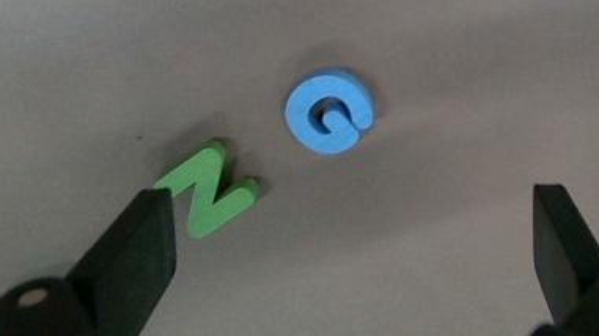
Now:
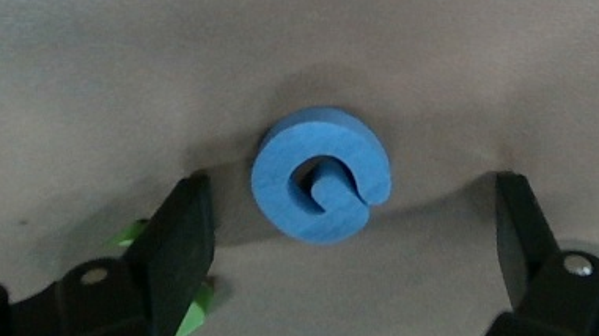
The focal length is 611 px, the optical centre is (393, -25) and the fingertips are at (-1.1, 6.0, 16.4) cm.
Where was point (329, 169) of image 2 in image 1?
[334, 105]
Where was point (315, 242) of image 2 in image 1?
[325, 152]
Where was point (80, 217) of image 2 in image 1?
[175, 136]
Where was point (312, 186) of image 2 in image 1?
[323, 116]
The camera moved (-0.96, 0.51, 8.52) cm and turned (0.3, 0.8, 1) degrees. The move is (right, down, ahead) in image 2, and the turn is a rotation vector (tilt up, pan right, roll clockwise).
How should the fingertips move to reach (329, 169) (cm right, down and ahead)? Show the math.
Same point in image 1: (334, 105)
Lens distortion: small
Without the rotation = (334, 105) rotated by (-0.3, -0.8, -1) degrees = (328, 110)
Disparity in y = 110 - 169 = -59 px
Pixels from centre = 110 - (-25) = 135 px
Depth = (focal length · move down - pixels from centre · move ahead) / disparity = (611 · 0.51 - 135 · 8.52) / (-59) = (311.61 - 1150.2) / (-59) = -838.59 / (-59) = 14.2 cm
Right of the camera = (x - centre x) · depth / focal length = (329 - 393) · 14.2 / 611 = -1.5 cm
Down from the camera = (y - centre y) · depth / focal length = (169 - (-25)) · 14.2 / 611 = 4.5 cm
From the fingertips = (right, down, depth) - fingertips = (-1.5, 4.5, 14.2) - (-1.1, 6.0, 16.4) = (-0.4, -1.5, -2.2) cm
Is that point where the fingertips would close? maybe
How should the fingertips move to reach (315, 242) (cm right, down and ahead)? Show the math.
Same point in image 1: (325, 152)
Lens distortion: small
Without the rotation = (325, 152) rotated by (-0.3, -0.8, -1) degrees = (319, 157)
Disparity in y = 157 - 242 = -85 px
Pixels from centre = 157 - (-25) = 182 px
Depth = (focal length · move down - pixels from centre · move ahead) / disparity = (611 · 0.51 - 182 · 8.52) / (-85) = (311.61 - 1550.64) / (-85) = -1239.03 / (-85) = 14.6 cm
Right of the camera = (x - centre x) · depth / focal length = (315 - 393) · 14.6 / 611 = -1.9 cm
Down from the camera = (y - centre y) · depth / focal length = (242 - (-25)) · 14.6 / 611 = 6.4 cm
From the fingertips = (right, down, depth) - fingertips = (-1.9, 6.4, 14.6) - (-1.1, 6.0, 16.4) = (-0.8, 0.4, -1.8) cm
Is that point where the fingertips would close? yes
